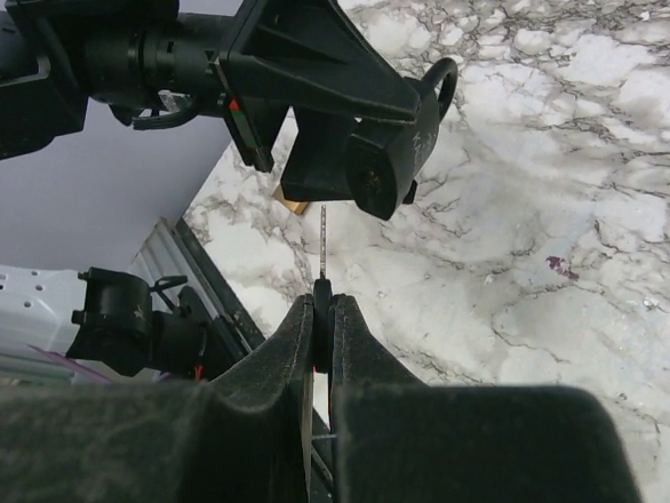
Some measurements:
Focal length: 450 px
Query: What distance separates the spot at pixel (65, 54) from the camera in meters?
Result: 0.245
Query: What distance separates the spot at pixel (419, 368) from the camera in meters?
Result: 0.336
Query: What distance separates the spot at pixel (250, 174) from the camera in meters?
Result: 0.605
